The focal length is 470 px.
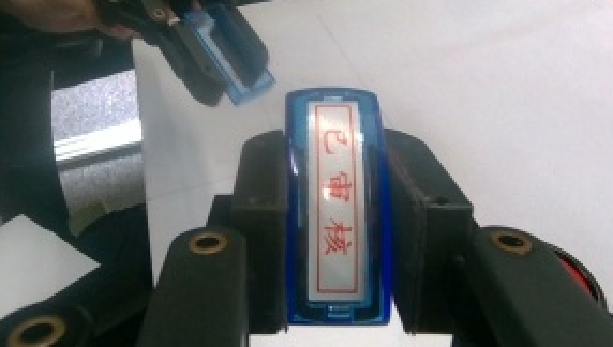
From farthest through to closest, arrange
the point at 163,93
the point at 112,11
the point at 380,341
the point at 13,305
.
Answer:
the point at 163,93
the point at 13,305
the point at 380,341
the point at 112,11

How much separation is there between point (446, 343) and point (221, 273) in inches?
9.16

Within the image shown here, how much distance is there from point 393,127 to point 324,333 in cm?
17.8

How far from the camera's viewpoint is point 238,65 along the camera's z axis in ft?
0.730

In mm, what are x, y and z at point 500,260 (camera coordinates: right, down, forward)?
(27, 12, 67)

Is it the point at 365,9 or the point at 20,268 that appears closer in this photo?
the point at 20,268

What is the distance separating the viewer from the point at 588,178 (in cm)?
33.6

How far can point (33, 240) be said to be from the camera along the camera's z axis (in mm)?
348

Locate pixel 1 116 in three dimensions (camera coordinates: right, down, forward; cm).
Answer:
(-26.4, -4.9, 38.8)

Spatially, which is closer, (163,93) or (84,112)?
(163,93)

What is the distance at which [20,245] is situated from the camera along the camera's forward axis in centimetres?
34.2

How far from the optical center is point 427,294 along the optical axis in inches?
3.04

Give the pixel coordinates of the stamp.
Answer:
[335, 208]

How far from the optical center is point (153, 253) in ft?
1.010

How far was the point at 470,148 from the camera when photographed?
0.360 m

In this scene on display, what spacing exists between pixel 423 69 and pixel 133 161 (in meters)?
1.074

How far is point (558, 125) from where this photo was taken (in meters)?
0.372

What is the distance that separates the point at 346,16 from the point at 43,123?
12.55 inches
